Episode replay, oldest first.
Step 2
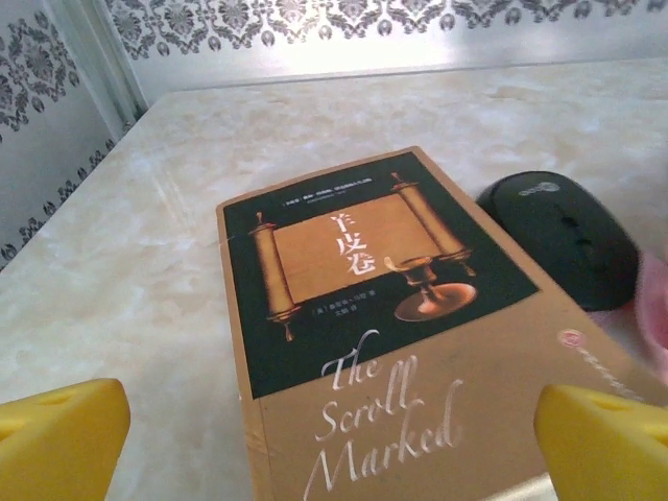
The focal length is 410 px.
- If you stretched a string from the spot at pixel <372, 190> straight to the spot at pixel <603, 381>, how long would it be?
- about 15.8 cm
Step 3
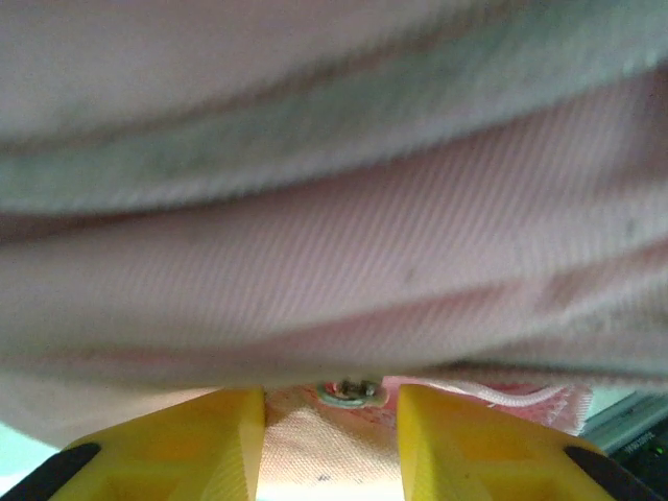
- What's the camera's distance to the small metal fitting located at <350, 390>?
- about 8.8 cm
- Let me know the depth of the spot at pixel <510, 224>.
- about 6.5 cm
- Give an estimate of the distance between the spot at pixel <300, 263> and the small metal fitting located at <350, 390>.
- about 3.7 cm
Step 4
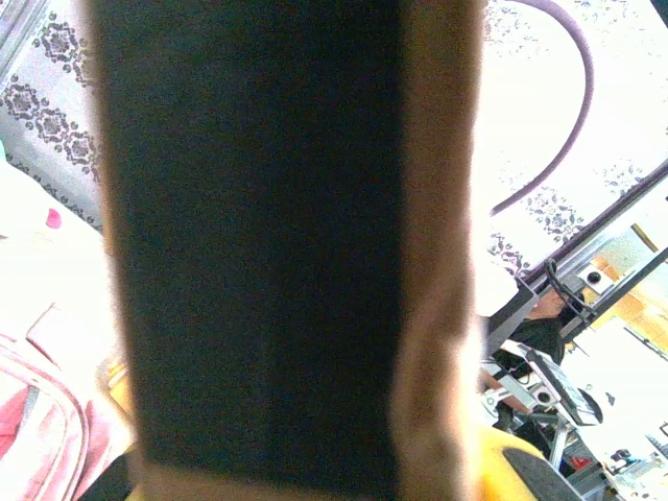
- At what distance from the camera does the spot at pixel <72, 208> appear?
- about 80.0 cm
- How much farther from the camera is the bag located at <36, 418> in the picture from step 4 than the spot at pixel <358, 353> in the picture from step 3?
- 31.7 cm
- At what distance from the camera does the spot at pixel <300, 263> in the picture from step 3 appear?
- about 6.7 cm
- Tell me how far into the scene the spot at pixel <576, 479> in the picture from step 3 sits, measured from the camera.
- about 5.6 cm
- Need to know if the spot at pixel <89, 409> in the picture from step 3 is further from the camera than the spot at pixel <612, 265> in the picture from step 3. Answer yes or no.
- yes
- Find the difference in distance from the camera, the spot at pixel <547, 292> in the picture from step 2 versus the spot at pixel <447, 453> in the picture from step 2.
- about 3.6 cm
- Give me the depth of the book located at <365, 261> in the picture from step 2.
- about 21.5 cm
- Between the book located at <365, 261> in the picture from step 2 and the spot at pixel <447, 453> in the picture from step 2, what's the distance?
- about 10.2 cm
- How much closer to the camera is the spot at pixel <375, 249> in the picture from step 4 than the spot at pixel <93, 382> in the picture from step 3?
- 2.5 cm
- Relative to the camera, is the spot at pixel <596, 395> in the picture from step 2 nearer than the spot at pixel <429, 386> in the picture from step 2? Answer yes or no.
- yes
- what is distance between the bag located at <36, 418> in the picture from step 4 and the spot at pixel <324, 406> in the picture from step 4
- about 45.3 cm
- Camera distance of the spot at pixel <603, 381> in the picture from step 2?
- about 14.4 cm
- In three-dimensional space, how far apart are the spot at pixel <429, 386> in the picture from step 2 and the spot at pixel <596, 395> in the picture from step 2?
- about 7.9 cm
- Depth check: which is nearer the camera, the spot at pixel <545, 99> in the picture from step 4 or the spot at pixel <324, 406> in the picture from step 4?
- the spot at pixel <324, 406> in the picture from step 4
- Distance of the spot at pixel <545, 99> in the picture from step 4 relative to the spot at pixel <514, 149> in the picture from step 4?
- about 9.9 cm
